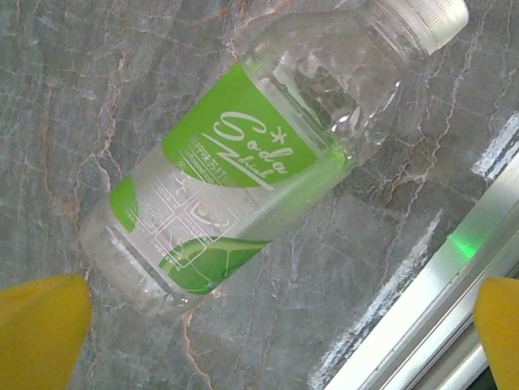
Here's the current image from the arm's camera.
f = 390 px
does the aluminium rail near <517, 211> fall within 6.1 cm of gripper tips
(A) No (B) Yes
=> (A) No
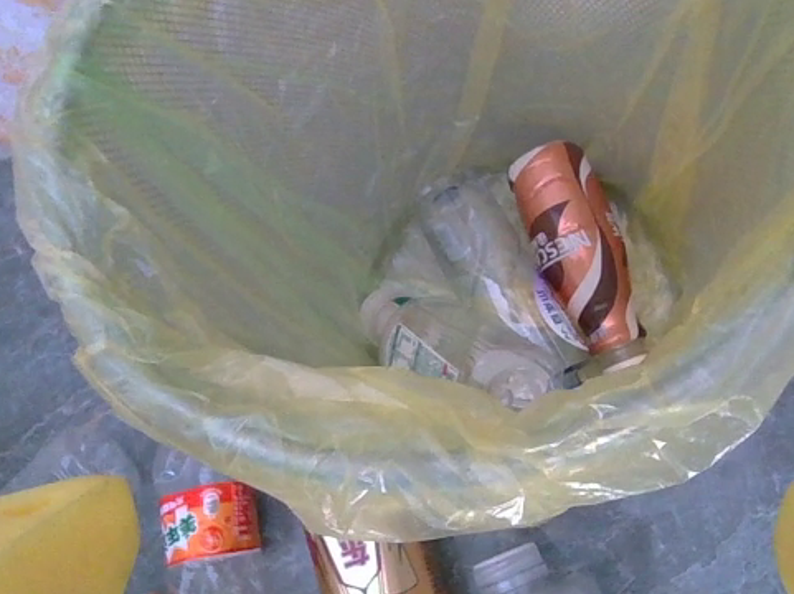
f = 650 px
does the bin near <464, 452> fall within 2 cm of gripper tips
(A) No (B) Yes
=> (A) No
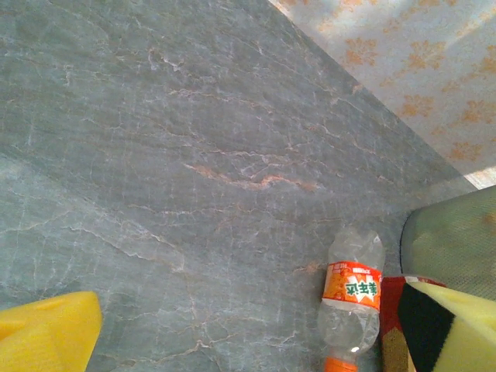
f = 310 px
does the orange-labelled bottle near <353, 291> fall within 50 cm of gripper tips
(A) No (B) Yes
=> (B) Yes
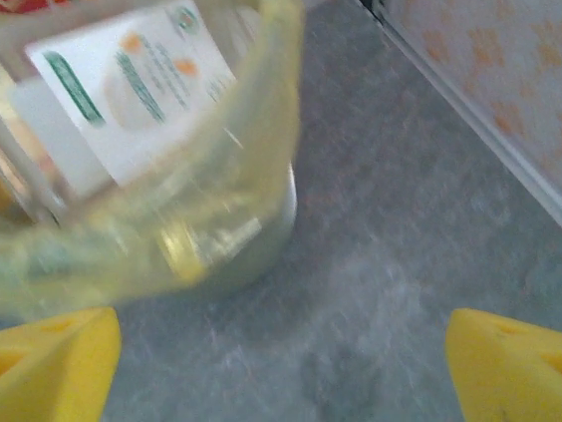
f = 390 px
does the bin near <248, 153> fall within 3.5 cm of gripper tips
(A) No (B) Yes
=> (A) No
